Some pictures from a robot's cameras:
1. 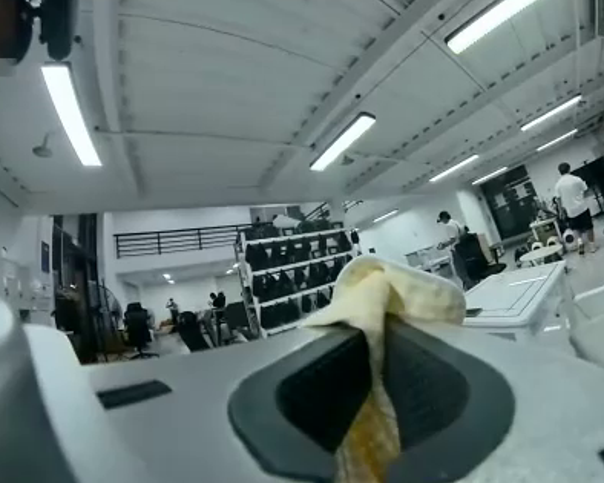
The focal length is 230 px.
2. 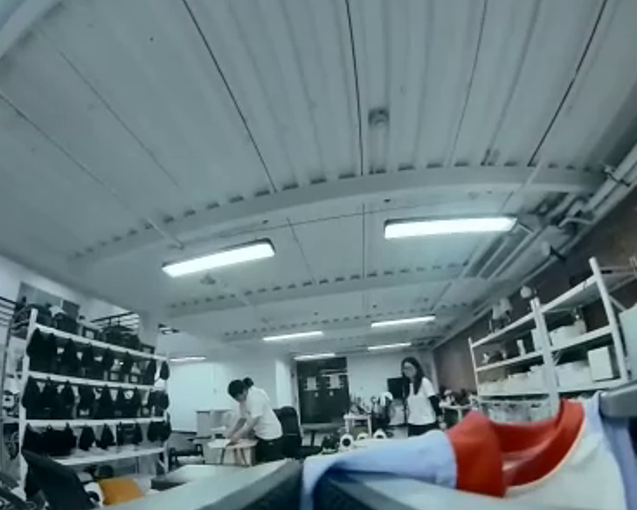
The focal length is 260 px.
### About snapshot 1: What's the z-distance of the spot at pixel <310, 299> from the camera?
Somewhere near 11.6 ft.

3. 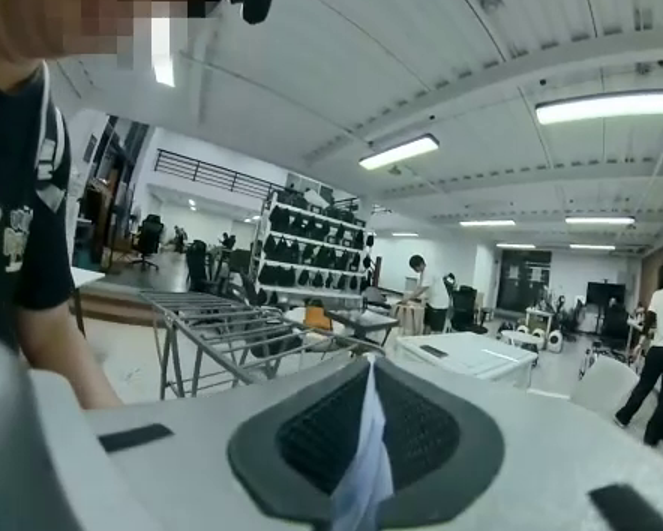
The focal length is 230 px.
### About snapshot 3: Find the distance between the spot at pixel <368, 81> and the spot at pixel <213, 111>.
Best guess: 7.6 ft.

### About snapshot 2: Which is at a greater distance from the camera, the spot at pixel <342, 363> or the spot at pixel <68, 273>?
I think the spot at pixel <342, 363>.

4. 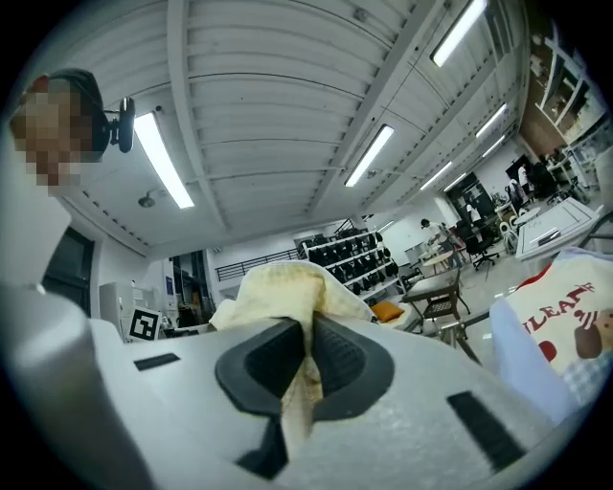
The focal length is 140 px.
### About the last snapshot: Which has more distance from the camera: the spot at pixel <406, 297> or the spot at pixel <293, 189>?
The spot at pixel <293, 189> is more distant.

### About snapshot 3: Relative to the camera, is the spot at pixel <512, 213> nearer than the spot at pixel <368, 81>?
no

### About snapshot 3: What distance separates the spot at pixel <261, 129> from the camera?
The camera is 10.2 ft from the spot at pixel <261, 129>.

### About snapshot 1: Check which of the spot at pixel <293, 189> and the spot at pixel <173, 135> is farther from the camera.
The spot at pixel <293, 189>.

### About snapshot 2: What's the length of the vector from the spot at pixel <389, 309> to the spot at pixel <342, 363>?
About 5.0 ft, straight-line.

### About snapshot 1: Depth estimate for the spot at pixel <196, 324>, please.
It's roughly 10.0 ft from the lens.

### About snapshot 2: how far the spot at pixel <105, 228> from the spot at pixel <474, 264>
About 15.4 ft apart.

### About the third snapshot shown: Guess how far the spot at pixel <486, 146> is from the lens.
Around 7.2 ft.

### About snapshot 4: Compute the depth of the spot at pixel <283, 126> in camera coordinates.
It's 4.7 ft away.

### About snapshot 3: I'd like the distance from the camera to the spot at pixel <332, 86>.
It's 6.3 ft away.

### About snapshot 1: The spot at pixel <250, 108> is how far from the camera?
The spot at pixel <250, 108> sits about 7.2 ft away.

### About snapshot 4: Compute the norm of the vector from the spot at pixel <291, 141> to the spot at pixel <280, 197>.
It comes to 3.8 ft.

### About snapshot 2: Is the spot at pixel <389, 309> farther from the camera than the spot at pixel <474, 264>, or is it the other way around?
The spot at pixel <389, 309> sits farther back.

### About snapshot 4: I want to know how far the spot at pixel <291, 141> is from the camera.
It's roughly 5.5 ft from the lens.

